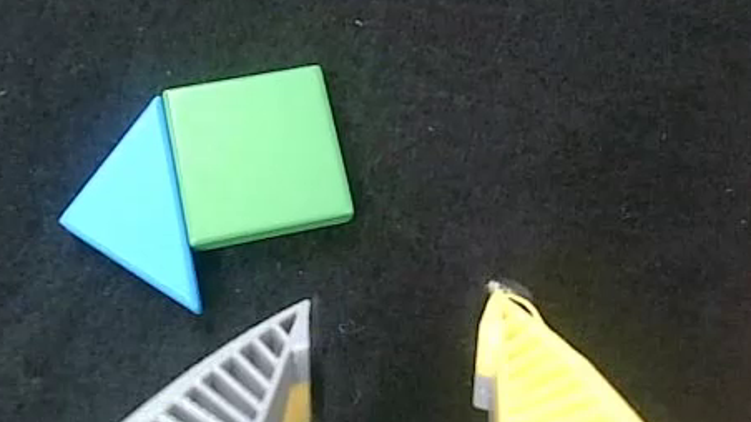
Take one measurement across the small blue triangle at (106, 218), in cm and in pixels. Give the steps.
Real span ≈ 2.4 cm
Opposite edges: (61, 227), (180, 204)
Apparent span = √((180 - 61)² + (227 - 204)²) = 121 px
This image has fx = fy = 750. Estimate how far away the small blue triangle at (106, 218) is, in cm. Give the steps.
Depth = focal length · real span / apparent span = 750 · 2.4 / 121 = 14.9 cm
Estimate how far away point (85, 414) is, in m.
0.154
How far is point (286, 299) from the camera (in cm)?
16.3
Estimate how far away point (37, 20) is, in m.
0.170
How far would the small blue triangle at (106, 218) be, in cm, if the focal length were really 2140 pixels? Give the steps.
Depth = focal length · real span / apparent span = 2140 · 2.4 / 121 = 42.4 cm
